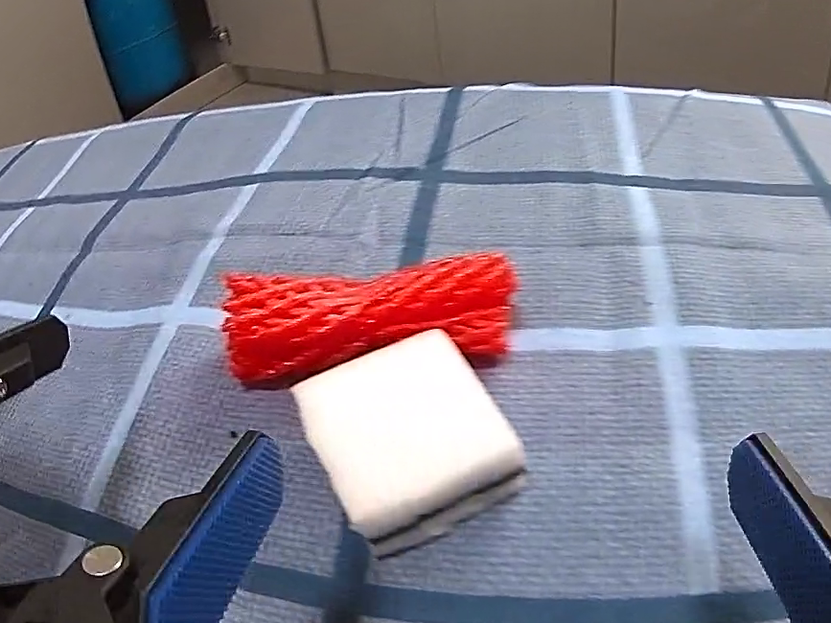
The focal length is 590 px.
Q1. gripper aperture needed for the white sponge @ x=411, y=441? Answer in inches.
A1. 2.1 inches

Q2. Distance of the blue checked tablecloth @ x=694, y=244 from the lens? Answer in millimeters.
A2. 259 millimeters

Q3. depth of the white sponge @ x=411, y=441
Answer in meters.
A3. 0.165 meters

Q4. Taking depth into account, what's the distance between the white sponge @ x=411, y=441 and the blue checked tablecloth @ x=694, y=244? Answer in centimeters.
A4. 16.0 centimeters

